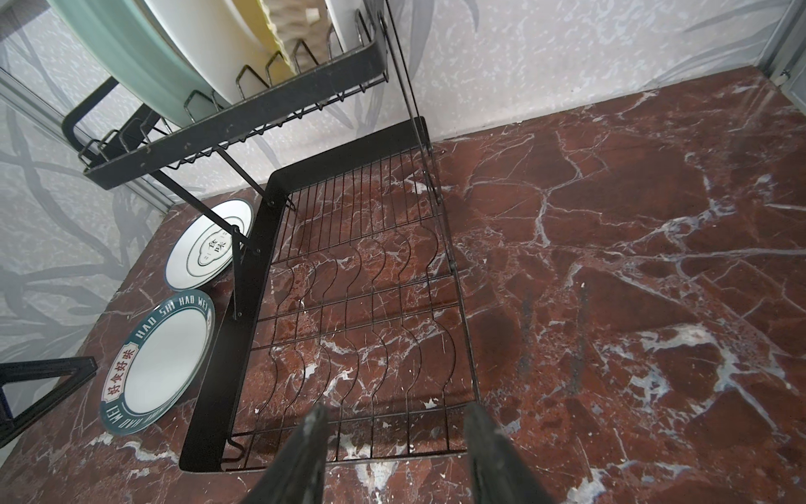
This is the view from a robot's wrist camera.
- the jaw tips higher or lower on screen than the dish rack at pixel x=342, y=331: lower
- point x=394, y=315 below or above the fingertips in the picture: above
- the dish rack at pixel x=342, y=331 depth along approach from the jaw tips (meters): 0.22
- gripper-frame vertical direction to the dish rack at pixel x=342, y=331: down
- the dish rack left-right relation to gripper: left
